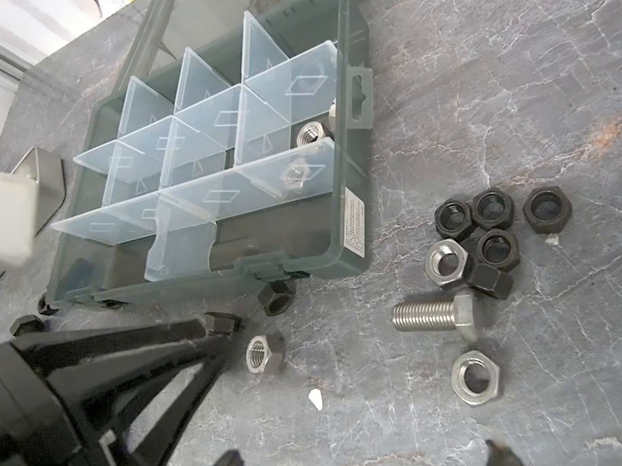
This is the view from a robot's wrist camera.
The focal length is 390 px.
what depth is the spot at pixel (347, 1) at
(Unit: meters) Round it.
0.27 m
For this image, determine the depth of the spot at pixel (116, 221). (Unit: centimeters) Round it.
36 cm
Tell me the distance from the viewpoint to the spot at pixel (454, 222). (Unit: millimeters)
223 mm
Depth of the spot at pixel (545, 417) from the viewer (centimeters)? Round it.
17 cm
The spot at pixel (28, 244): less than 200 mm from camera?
Yes
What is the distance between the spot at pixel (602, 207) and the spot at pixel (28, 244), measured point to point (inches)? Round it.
10 in
